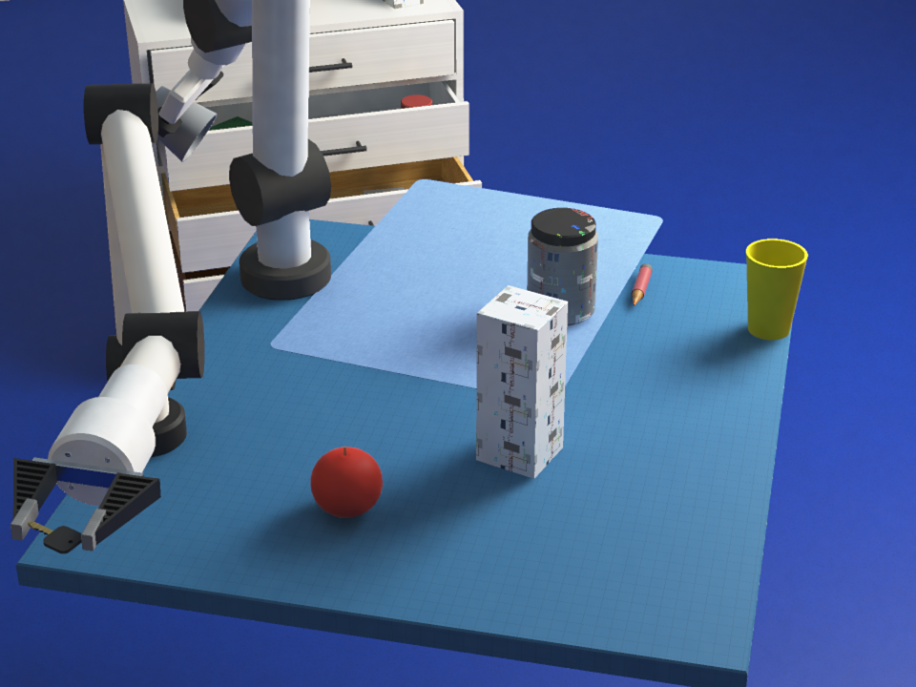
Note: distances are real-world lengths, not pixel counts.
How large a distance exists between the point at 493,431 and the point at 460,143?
1563mm

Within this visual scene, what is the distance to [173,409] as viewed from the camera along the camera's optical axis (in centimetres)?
191.7

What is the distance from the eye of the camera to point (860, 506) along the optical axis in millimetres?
3037

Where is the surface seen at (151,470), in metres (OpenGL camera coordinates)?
(-0.335, -0.139, -1.877)

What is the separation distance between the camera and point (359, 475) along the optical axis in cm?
176.5

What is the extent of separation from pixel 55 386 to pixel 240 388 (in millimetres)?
1466

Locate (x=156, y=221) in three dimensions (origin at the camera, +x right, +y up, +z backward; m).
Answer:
(-0.292, 0.118, -1.662)

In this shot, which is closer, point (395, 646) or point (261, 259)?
point (261, 259)

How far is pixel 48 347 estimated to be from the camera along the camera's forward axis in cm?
351.1

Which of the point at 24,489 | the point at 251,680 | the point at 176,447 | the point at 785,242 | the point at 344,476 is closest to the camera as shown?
the point at 24,489

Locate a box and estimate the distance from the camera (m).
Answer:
(520, 381), 1.806 m

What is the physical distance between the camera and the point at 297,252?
2192mm

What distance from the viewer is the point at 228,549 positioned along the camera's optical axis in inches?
69.21

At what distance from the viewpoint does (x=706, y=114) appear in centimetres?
451.6

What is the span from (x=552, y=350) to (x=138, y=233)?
0.45 metres

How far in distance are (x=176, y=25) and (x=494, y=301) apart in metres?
1.66

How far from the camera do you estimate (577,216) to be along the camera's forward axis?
2.12m

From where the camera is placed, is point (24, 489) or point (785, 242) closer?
point (24, 489)

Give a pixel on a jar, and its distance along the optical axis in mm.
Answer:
(564,260), 2085 mm
